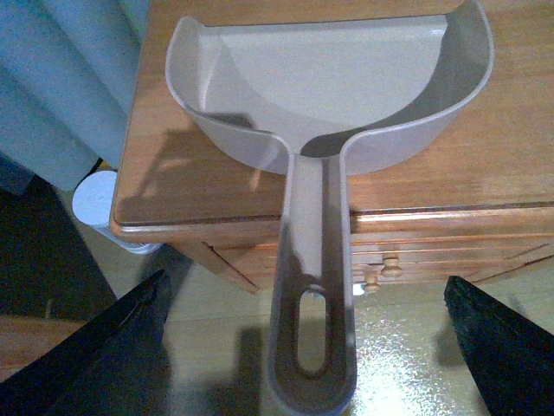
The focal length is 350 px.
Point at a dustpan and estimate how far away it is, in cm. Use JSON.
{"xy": [314, 103], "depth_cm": 27.0}
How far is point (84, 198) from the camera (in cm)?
63.3
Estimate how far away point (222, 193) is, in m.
0.249
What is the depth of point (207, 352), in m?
0.685
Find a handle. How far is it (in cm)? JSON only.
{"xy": [314, 260], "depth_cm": 15.8}
